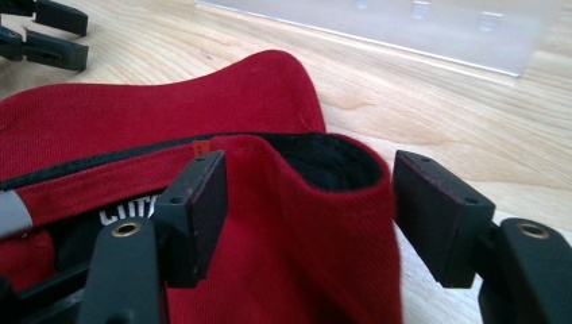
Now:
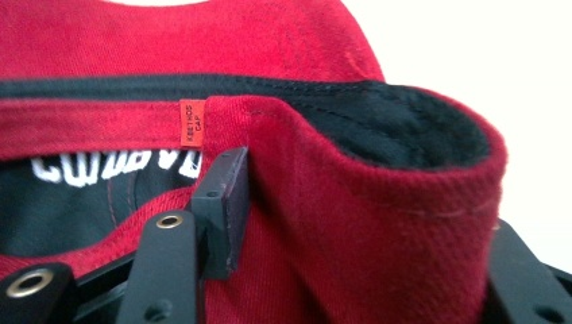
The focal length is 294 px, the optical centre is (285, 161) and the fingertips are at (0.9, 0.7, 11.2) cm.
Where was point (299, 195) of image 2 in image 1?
[287, 211]
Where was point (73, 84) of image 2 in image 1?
[122, 153]
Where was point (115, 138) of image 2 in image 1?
[155, 179]
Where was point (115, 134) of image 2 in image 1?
[155, 177]
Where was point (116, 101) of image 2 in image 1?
[151, 153]
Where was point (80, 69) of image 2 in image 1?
[126, 142]
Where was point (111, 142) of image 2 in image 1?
[153, 183]
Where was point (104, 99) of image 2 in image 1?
[143, 154]
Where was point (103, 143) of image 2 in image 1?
[148, 185]
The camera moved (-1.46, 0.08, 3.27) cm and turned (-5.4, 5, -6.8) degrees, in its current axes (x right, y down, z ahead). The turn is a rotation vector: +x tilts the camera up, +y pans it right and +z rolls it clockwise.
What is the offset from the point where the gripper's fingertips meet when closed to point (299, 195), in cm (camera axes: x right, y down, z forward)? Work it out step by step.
Same point in image 1: (287, 211)
Lens distortion: small
Without the rotation = (287, 211) rotated by (5.4, -5, 6.8) degrees = (257, 181)
Disparity in x = 257 - 299 = -42 px
Pixels from centre = 257 - 285 = -28 px
Depth = (focal length · move right - pixels from centre · move ahead) / disparity = (294 · (-1.46) - (-28) · 3.27) / (-42) = (-429.24 - (-91.56)) / (-42) = -337.68 / (-42) = 8.0 cm
Right of the camera = (x - centre x) · depth / focal length = (299 - 285) · 8.0 / 294 = 0.4 cm
Down from the camera = (y - centre y) · depth / focal length = (195 - 161) · 8.0 / 294 = 0.9 cm
Offset = (right, down, depth) - fingertips = (0.4, 0.9, 8.0) - (0.9, 0.7, 11.2) = (-0.5, 0.2, -3.2) cm
If I closed now, would that point be between the fingertips? maybe
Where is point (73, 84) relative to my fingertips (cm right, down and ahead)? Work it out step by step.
Same point in image 1: (122, 153)
Lens distortion: small
Without the rotation = (122, 153) rotated by (5.4, -5, 6.8) degrees = (89, 102)
Disparity in y = 102 - 84 = 18 px
Pixels from centre = 102 - 161 = -59 px
Depth = (focal length · move down - pixels from centre · move ahead) / disparity = (294 · 0.08 - (-59) · 3.27) / 18 = (23.52 - (-192.93)) / 18 = 216.45 / 18 = 12.0 cm
Right of the camera = (x - centre x) · depth / focal length = (73 - 285) · 12.0 / 294 = -8.7 cm
Down from the camera = (y - centre y) · depth / focal length = (84 - 161) · 12.0 / 294 = -3.1 cm
Offset = (right, down, depth) - fingertips = (-8.7, -3.1, 12.0) - (0.9, 0.7, 11.2) = (-9.6, -3.8, 0.8) cm
If I closed now, would that point be between the fingertips? no
